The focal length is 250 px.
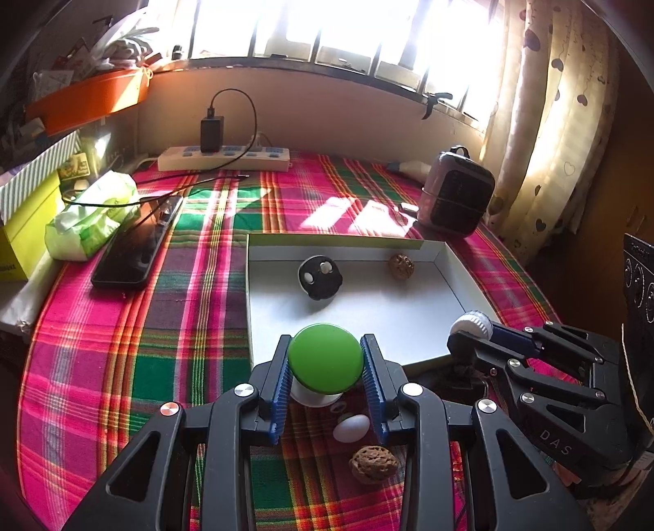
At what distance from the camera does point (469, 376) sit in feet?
0.610

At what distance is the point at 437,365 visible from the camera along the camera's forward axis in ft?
0.601

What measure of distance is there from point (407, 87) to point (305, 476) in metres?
0.730

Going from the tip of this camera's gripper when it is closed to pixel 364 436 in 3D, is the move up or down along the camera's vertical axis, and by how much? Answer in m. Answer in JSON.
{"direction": "down", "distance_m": 0.080}

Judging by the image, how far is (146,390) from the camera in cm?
13.8

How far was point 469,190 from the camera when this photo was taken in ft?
1.074

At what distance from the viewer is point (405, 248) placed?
0.957 feet

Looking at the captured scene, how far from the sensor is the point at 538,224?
2.250ft

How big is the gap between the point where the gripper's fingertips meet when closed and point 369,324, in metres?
0.105

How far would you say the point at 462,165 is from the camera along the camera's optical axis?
1.011 feet

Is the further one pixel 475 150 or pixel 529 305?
pixel 475 150

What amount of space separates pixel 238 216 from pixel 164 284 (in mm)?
137

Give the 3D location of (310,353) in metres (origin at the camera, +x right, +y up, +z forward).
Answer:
(-0.007, -0.032, 0.102)

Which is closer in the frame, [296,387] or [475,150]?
[296,387]

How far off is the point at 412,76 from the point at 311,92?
0.269 metres

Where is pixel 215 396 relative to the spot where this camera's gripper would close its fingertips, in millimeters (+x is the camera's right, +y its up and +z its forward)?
(-79, -50, 23)

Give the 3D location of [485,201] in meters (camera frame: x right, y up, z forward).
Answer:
(0.258, 0.124, 0.338)

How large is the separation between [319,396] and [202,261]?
0.634ft

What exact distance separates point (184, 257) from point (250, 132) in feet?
1.285

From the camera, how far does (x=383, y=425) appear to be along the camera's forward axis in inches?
2.69

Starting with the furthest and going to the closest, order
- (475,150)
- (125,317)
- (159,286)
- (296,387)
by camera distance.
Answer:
(475,150) > (159,286) > (125,317) > (296,387)

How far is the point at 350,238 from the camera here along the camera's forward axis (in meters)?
0.262

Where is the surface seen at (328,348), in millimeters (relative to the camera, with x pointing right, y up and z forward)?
(1, -30, 105)

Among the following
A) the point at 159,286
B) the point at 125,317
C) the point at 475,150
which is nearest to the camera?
the point at 125,317

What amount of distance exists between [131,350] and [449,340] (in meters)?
0.241

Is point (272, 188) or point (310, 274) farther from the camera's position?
point (272, 188)

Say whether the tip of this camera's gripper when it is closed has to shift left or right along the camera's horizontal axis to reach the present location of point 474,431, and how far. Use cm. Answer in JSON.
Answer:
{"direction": "right", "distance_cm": 4.7}
